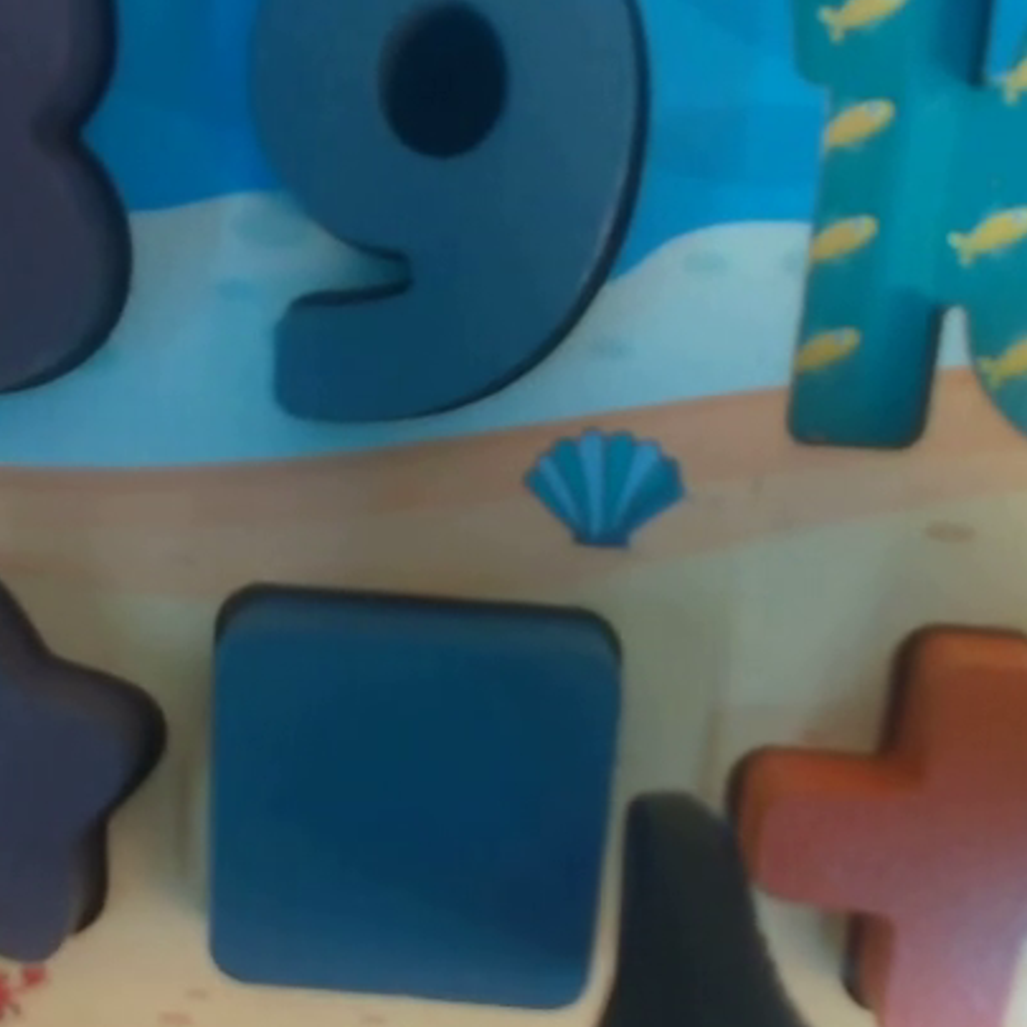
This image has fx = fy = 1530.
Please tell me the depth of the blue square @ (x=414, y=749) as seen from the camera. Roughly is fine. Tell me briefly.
Seen from the camera, the blue square @ (x=414, y=749) lies at a depth of 13 centimeters.
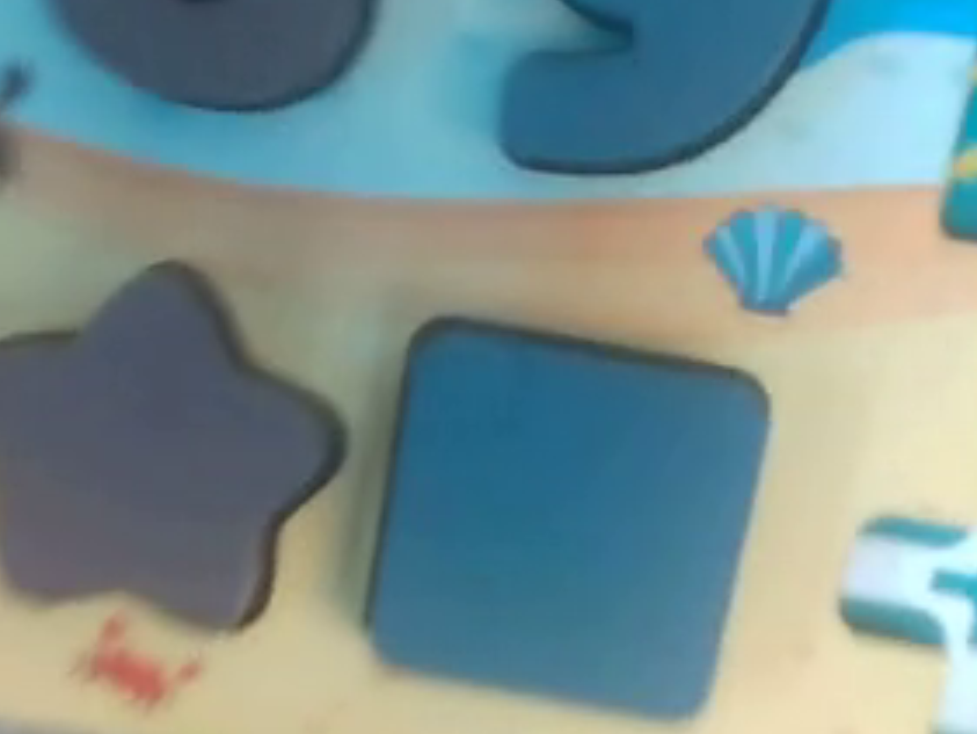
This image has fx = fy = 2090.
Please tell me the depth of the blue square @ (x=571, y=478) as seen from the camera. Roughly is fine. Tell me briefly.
Seen from the camera, the blue square @ (x=571, y=478) lies at a depth of 19 centimeters.
